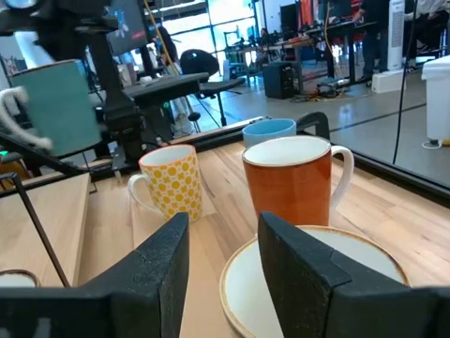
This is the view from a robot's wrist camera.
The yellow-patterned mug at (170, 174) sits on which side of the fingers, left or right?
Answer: left
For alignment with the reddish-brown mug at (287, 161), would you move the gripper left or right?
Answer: right
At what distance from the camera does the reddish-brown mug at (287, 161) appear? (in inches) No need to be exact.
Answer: 12
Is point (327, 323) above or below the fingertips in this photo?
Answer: below
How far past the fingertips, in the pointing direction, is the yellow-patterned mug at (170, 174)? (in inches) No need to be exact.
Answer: 12
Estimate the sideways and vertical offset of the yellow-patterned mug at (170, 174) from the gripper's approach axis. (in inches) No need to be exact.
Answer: left: 2; down: 4
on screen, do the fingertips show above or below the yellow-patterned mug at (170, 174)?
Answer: below
